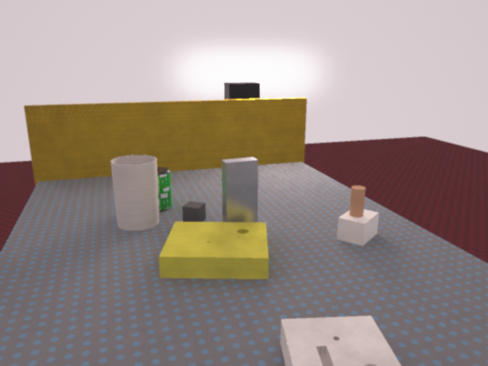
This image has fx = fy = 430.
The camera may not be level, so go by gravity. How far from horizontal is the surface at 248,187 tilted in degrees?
90
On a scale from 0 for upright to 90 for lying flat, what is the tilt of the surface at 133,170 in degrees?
1
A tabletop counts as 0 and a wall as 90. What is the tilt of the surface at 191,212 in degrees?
90
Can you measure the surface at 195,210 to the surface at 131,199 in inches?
6
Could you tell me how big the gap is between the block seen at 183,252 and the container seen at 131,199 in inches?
4
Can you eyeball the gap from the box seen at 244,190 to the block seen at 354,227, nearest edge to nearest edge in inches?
7
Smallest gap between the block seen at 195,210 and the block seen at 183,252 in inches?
4
